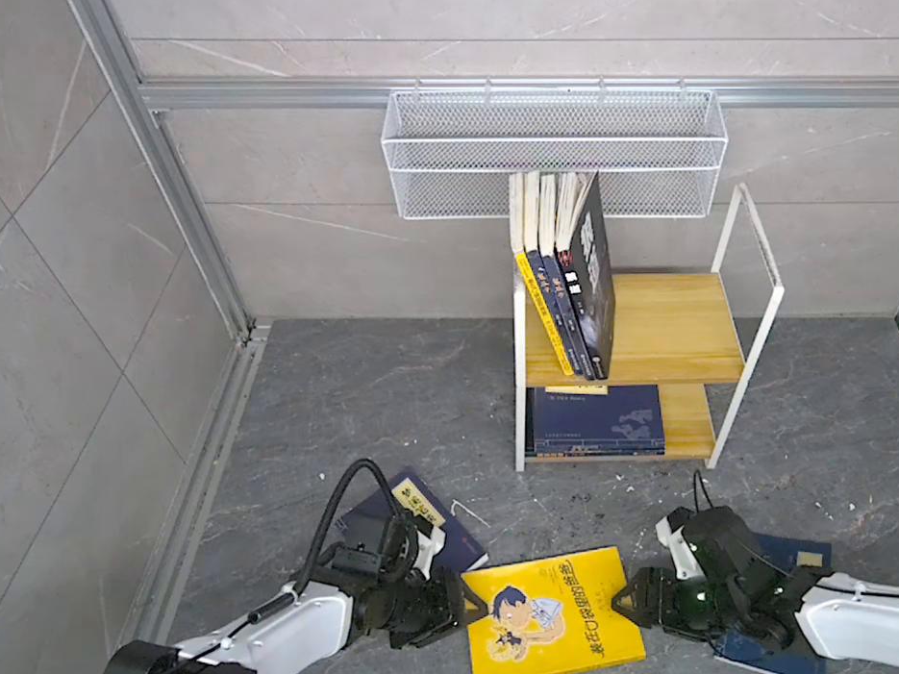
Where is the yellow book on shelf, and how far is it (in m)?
(516, 187), 0.802 m
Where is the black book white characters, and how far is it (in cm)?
(584, 258), 80.2 cm
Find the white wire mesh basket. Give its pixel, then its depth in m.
(673, 147), 0.925 m
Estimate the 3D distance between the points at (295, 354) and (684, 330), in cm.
66.2
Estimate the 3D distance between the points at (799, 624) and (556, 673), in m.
0.33
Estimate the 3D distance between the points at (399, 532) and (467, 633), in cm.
18.7
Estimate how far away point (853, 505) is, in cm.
100.9
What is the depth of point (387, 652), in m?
0.87
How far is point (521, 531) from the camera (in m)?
0.98
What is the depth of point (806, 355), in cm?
120.0
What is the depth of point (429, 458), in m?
1.06
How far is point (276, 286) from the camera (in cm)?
121.6
